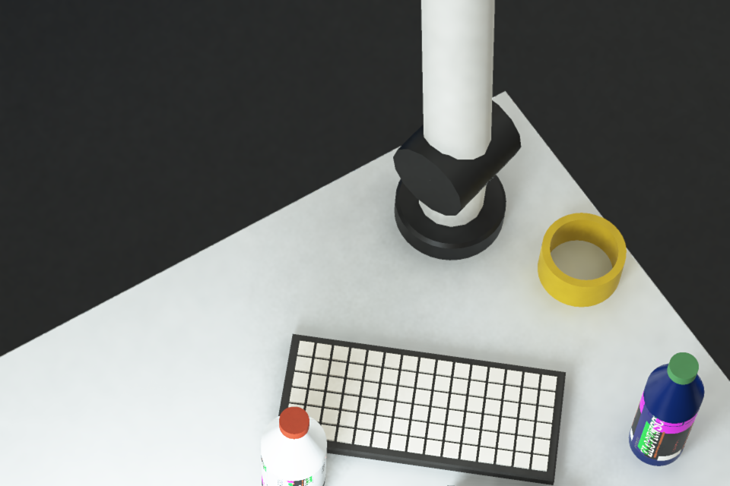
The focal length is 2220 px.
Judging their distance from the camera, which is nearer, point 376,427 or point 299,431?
point 299,431

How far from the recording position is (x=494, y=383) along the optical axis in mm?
2405

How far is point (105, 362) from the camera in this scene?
2417 millimetres

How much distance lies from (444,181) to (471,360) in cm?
20.6

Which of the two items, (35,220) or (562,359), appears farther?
(35,220)

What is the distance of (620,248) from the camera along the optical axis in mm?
2451

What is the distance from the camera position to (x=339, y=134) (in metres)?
3.338

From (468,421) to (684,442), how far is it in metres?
0.231

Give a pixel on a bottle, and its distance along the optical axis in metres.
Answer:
(667, 411), 2.264 metres

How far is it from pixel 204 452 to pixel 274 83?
1.112m

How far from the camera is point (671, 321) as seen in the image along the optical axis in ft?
8.084

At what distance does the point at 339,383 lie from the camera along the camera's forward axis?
2.396 meters

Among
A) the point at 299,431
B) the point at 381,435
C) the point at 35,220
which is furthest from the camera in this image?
the point at 35,220

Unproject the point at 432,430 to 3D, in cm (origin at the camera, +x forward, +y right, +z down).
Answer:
(237.2, 7.2, 20.1)

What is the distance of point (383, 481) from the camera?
236.0 cm

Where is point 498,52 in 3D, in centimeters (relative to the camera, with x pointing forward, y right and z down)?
(341.9, 20.6, -29.3)

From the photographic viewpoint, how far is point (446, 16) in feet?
7.034

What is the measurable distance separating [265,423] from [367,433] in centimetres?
11.3
